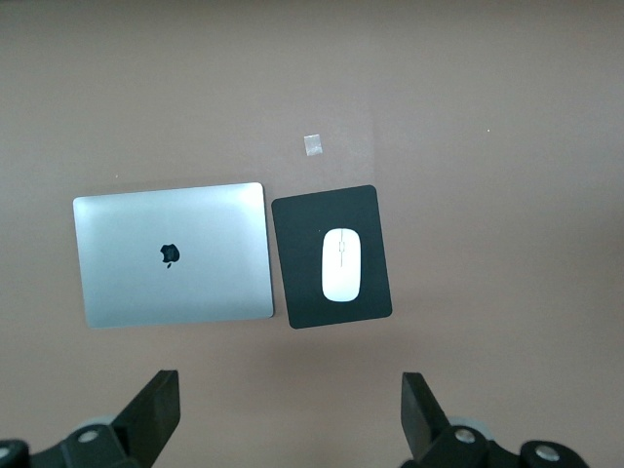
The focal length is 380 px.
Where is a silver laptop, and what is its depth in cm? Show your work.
Position in the image: (178, 255)
Endpoints: (80, 265), (267, 249)
Span in the image = sqrt((267 - 80)^2 + (265 - 249)^2) = 188 px
Real span ≈ 30.3 cm
Distance = focal length * real span / span in the image = 380 * 30.3 / 188 = 61.2 cm
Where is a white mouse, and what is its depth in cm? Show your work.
Position in the image: (341, 243)
Endpoints: (341, 228), (341, 301)
Span in the image = 301 - 228 = 73 px
Real span ≈ 11.3 cm
Distance = focal length * real span / span in the image = 380 * 11.3 / 73 = 58.8 cm
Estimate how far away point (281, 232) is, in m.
0.589
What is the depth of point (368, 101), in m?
0.568
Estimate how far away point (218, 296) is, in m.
0.589
